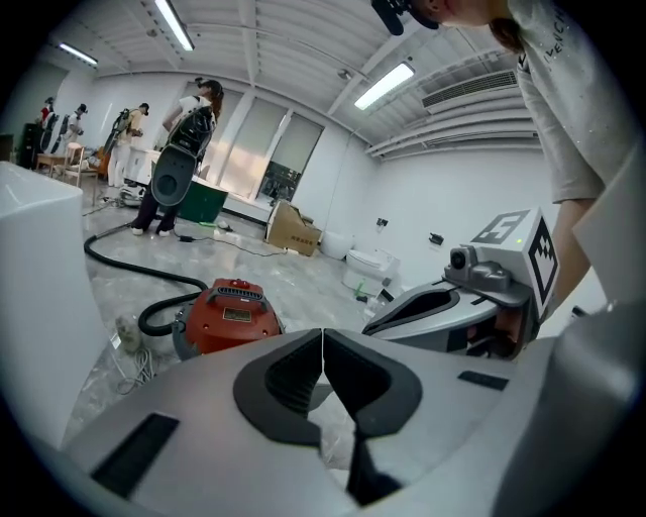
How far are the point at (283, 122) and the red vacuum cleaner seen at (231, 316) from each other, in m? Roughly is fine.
3.8
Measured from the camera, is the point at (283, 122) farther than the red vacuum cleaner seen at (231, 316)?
yes
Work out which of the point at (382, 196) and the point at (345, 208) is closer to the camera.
point at (382, 196)
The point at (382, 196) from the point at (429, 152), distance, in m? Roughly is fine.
1.2
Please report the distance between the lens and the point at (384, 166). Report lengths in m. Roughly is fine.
3.2
